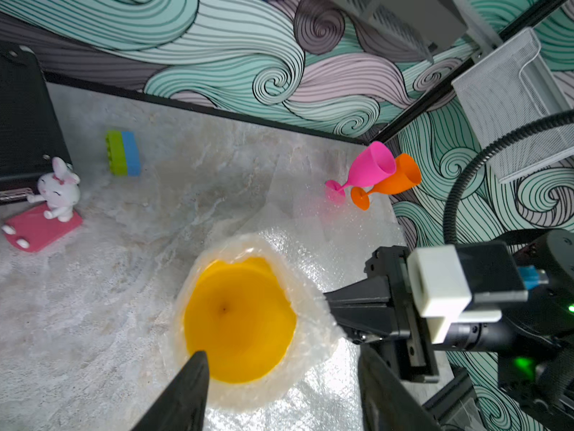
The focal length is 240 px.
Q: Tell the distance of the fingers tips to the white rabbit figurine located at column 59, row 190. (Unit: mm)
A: About 356 millimeters
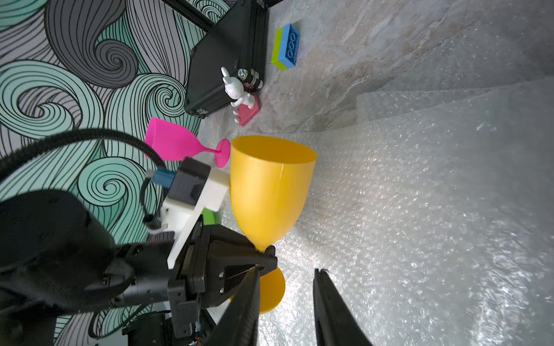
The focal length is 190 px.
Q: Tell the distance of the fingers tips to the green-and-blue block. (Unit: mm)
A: About 395 millimeters
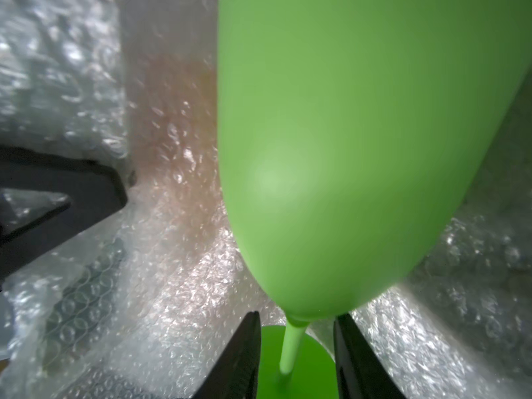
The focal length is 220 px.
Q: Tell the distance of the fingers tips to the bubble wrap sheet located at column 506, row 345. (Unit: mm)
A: About 78 millimeters
